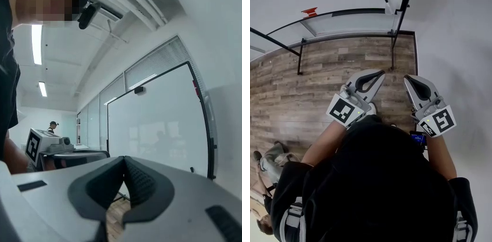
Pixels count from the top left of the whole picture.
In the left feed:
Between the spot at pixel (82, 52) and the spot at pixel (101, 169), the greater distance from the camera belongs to the spot at pixel (82, 52).
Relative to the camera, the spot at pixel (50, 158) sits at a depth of 5.6 in.
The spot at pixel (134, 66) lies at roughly 57.0 in from the camera.
